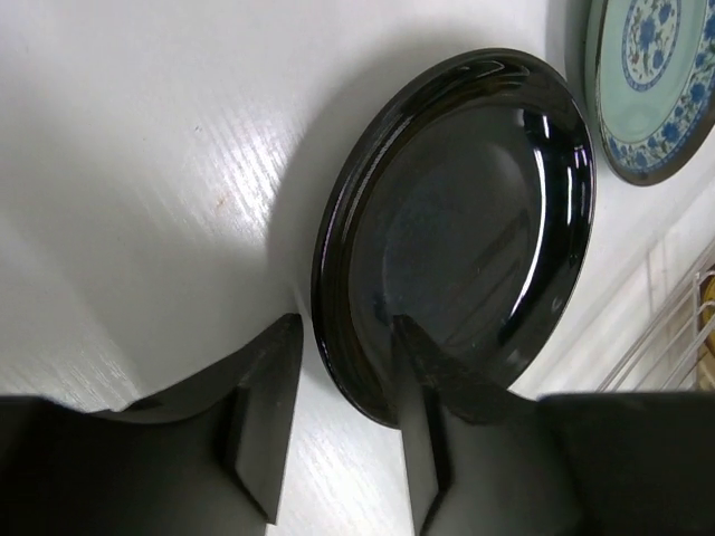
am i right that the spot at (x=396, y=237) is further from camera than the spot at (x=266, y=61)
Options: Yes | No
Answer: Yes
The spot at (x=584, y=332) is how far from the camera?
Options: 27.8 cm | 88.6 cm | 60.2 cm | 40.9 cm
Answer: 27.8 cm
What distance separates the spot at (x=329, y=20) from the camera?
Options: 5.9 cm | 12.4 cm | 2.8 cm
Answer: 12.4 cm
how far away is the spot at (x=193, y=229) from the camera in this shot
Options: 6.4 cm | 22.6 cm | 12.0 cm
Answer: 12.0 cm
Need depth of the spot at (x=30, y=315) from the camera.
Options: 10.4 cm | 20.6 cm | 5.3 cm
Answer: 10.4 cm
